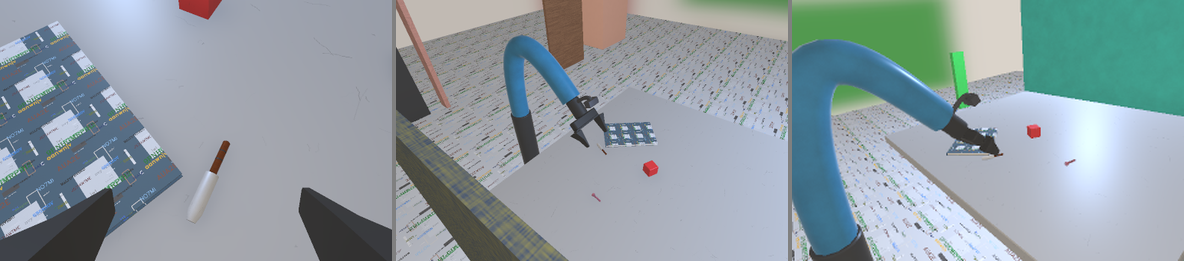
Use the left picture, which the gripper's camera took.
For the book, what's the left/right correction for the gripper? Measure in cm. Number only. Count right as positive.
-12.0
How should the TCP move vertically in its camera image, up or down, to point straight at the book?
up
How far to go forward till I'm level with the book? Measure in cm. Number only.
5.8
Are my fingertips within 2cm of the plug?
No.
